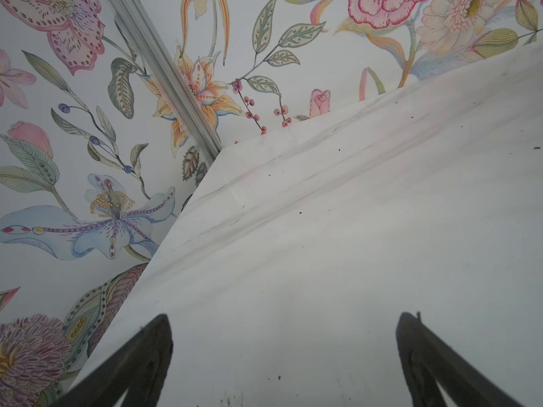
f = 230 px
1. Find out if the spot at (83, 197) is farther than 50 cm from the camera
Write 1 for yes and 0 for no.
0
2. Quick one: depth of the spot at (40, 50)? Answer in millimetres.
Estimated at 308 mm.
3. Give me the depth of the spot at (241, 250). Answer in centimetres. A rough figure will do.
Approximately 26 cm.
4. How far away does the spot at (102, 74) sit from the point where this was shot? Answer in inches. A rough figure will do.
15 in.
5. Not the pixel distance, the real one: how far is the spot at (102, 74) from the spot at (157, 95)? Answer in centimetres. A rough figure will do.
It comes to 10 cm.
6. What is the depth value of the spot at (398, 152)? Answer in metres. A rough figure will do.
Approximately 0.27 m.
